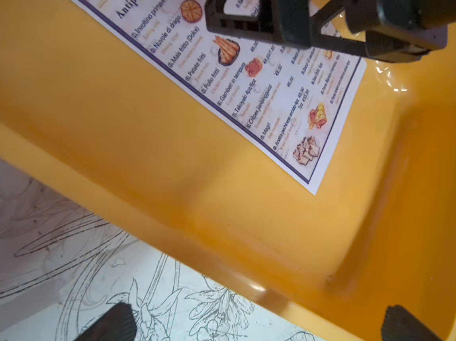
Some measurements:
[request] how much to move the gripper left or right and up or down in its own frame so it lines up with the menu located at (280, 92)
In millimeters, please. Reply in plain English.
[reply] The sideways and vertical offset from the gripper's axis to the menu located at (280, 92) is 15 mm to the right and 43 mm up.
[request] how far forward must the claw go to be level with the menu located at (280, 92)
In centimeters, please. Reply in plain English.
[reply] The gripper's remaining advance to be level with the menu located at (280, 92) is 14.9 cm.
